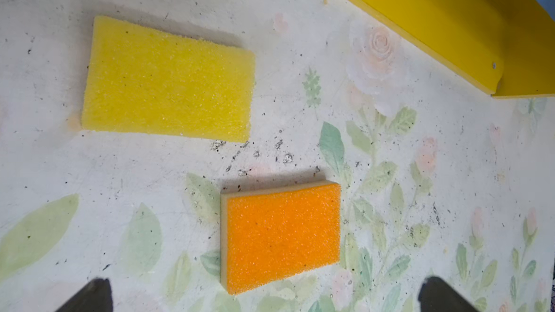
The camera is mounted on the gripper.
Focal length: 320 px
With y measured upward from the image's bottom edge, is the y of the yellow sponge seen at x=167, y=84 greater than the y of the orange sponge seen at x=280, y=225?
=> yes
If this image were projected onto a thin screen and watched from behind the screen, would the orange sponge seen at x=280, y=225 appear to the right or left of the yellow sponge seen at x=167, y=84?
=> left
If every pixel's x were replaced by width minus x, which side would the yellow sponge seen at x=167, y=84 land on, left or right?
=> right
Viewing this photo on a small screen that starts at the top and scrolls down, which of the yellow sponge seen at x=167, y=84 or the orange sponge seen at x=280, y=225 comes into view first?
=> the yellow sponge
